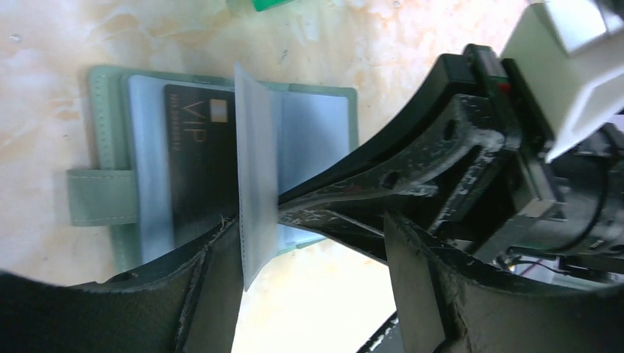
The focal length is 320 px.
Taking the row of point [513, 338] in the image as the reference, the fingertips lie above it.
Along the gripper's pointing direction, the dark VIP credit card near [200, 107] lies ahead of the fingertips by 4.3 centimetres.
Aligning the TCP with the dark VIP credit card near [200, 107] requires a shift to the left.
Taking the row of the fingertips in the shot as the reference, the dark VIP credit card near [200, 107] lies above it.
